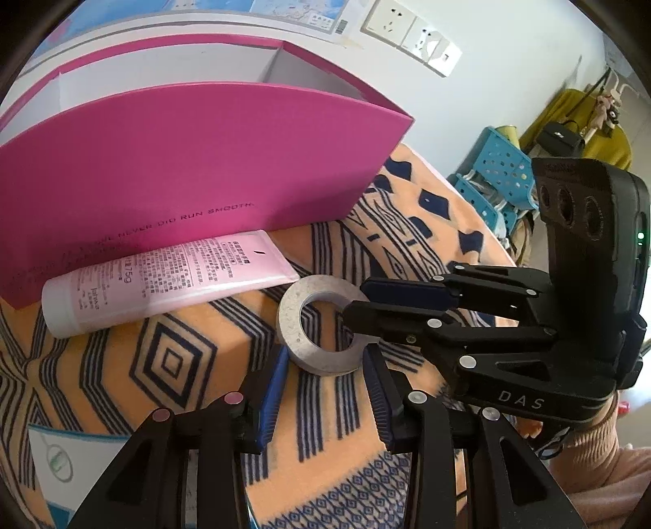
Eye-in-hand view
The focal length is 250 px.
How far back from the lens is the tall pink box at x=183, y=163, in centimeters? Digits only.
9

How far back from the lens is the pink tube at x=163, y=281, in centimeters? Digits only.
10

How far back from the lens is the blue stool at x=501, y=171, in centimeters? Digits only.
59

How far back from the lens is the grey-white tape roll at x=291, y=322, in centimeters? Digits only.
13

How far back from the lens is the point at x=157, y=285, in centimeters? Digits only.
10

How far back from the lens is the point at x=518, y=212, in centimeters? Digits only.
81

